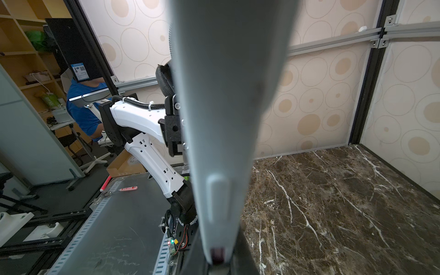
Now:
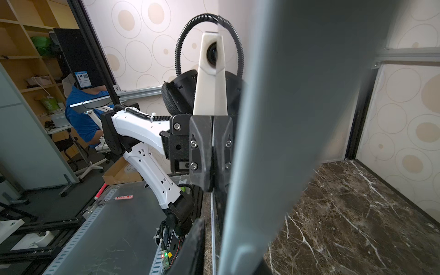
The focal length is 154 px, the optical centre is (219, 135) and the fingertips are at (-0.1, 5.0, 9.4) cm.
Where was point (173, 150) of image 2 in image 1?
[170, 132]
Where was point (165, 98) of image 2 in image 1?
[160, 80]
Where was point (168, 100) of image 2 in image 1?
[162, 82]
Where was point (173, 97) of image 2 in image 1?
[168, 81]
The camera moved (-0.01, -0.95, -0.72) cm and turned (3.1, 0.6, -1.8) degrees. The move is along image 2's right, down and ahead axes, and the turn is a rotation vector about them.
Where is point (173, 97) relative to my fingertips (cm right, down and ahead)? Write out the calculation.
Match in image 1: (168, 81)
Lens distortion: small
Corrected for the turn = (168, 81) rotated by (-3.1, -0.6, 1.8) degrees = (169, 88)
Disparity in y = 88 − 97 = -9 px, too small to triangulate
Depth by eye ≈ 22.7 cm
Right of the camera ≈ -6.9 cm
Down from the camera ≈ -5.3 cm
Offset = (right, down, depth) − fingertips = (-6.9, -5.3, 22.7) − (-0.1, 5.0, 9.4) = (-6.8, -10.3, 13.3) cm
Between the fingers? no
